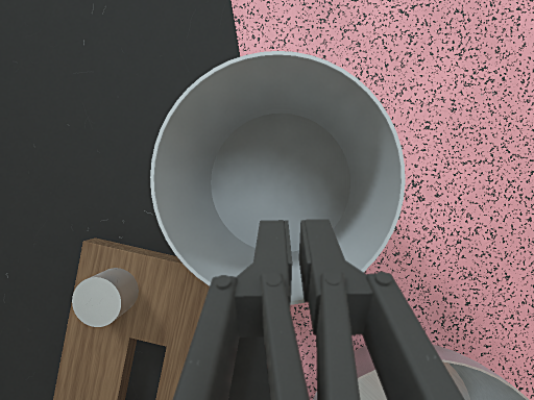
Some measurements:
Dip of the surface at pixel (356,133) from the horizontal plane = 89°
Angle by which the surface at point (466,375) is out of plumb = 27°
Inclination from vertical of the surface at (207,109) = 0°
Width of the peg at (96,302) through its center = 3.5 cm
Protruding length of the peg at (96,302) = 2.7 cm
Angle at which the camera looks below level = 86°
